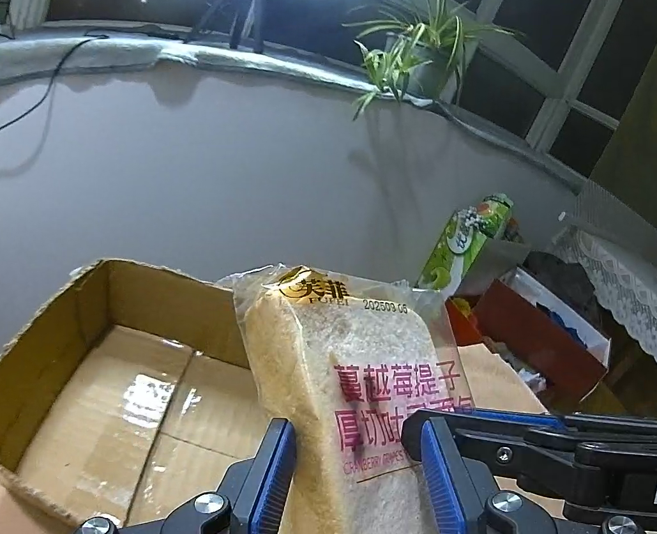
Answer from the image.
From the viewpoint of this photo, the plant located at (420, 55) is 553 millimetres away.
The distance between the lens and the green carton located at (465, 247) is 833 millimetres.
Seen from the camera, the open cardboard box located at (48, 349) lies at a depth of 198 millimetres.
